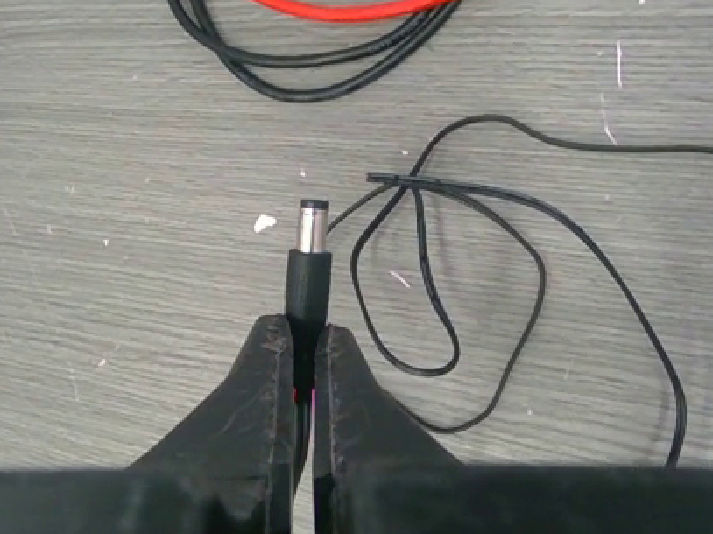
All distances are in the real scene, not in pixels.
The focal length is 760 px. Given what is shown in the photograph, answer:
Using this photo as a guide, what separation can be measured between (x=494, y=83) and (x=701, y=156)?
0.258ft

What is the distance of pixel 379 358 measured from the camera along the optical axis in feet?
1.005

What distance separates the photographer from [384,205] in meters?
0.307

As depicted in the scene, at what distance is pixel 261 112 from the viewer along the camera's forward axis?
325 millimetres

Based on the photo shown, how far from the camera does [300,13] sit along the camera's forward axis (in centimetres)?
30.2

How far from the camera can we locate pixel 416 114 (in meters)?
0.303

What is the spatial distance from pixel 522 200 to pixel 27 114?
0.246 m

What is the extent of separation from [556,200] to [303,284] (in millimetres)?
171

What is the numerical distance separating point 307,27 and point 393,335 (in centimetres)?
13.5

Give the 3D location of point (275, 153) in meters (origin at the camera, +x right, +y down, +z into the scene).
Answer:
(-0.035, -0.049, 0.323)

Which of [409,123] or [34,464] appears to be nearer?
[409,123]

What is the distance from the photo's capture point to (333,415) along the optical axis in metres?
0.095

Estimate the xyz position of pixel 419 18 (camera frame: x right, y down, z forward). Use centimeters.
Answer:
(2.5, -9.9, 29.9)

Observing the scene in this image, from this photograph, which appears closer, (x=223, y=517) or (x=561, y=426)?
(x=223, y=517)

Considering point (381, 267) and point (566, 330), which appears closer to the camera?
point (566, 330)

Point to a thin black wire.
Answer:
(598,252)

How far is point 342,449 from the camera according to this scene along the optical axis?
0.085 meters

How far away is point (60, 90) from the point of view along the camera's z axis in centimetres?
36.2
